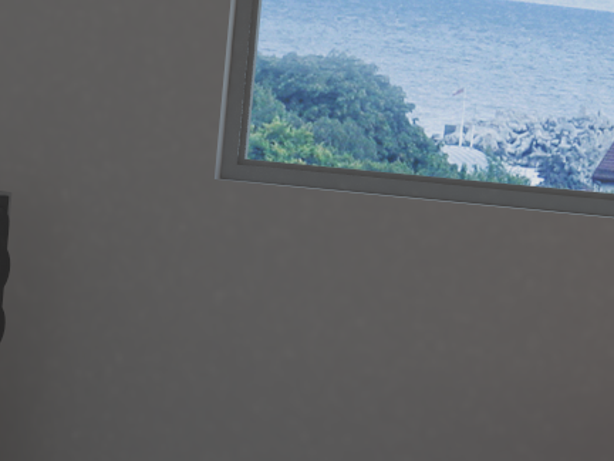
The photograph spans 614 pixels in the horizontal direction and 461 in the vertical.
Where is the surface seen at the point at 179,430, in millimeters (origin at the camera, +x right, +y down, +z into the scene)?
(-402, 629, 3974)

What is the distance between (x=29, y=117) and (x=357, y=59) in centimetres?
106

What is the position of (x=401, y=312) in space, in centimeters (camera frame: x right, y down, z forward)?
(29, 25, 388)

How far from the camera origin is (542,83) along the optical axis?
3.93 metres

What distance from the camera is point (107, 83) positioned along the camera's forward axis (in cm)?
394

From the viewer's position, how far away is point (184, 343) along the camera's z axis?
396 centimetres

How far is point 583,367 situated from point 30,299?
1.72 metres

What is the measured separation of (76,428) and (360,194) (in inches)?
46.3

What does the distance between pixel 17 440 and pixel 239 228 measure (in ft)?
3.28

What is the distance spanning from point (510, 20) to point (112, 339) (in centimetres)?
159

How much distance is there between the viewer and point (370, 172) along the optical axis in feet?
13.1

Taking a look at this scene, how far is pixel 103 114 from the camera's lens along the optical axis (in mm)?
3947

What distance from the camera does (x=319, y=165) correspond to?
4015mm

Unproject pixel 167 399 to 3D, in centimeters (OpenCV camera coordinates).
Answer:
(-44, 53, 397)

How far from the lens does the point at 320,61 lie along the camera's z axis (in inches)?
157

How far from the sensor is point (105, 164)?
156 inches

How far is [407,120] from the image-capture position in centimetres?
398

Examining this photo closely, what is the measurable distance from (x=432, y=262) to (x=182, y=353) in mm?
829
